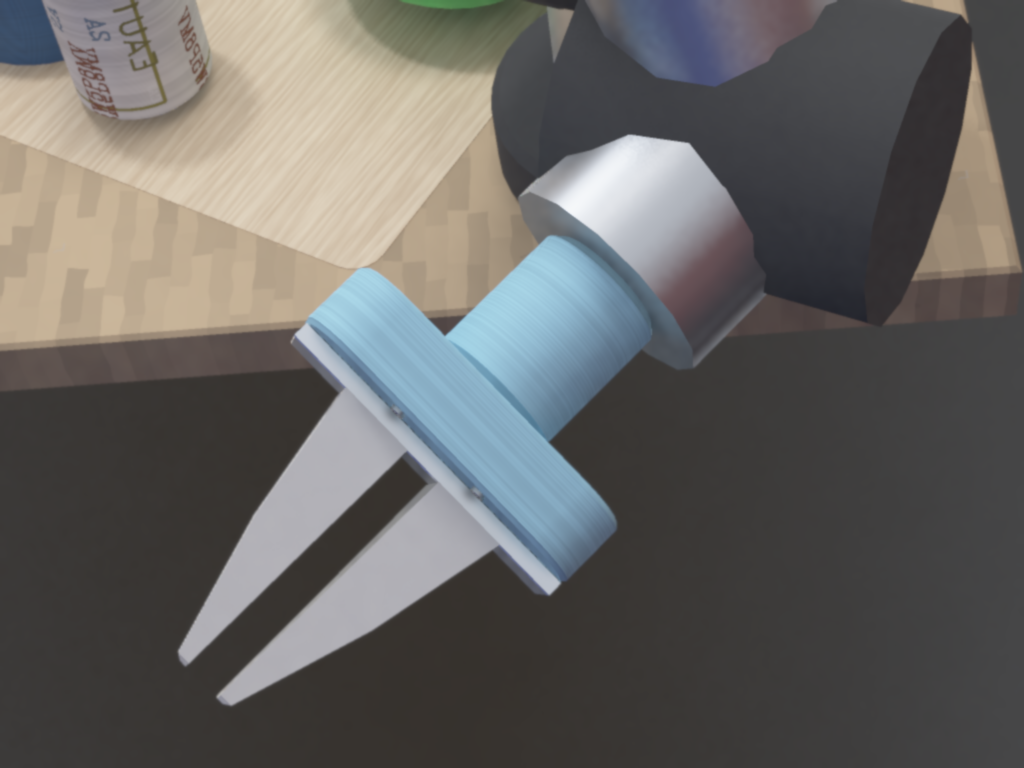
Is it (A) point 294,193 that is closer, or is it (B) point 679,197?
(B) point 679,197

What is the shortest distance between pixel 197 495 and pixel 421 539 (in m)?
1.02

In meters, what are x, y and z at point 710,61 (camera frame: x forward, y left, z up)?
(0.608, -0.059, 0.095)

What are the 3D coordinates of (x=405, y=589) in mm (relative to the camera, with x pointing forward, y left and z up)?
(616, 32, -61)

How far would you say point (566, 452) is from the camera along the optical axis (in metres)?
1.60

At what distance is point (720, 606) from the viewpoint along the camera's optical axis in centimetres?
150.1

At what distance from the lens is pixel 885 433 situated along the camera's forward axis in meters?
1.58

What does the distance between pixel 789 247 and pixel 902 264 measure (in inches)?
2.21

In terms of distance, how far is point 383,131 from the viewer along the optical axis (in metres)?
0.87

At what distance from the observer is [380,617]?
24.23 inches

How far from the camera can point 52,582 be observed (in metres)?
1.58

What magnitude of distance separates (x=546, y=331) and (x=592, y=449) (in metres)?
0.99

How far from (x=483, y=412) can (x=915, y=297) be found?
0.848ft

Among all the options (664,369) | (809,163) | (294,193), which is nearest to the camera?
(809,163)

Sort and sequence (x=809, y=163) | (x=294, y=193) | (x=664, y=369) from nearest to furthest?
(x=809, y=163) < (x=294, y=193) < (x=664, y=369)

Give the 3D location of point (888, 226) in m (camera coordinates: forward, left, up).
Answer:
(0.617, -0.113, 0.047)

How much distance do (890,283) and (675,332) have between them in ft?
0.24

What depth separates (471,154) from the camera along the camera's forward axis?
859 millimetres

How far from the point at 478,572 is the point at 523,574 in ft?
3.01

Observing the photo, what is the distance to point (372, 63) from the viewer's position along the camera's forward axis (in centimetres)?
89.9

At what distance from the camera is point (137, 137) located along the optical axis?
88.6 cm

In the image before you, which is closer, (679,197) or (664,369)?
(679,197)
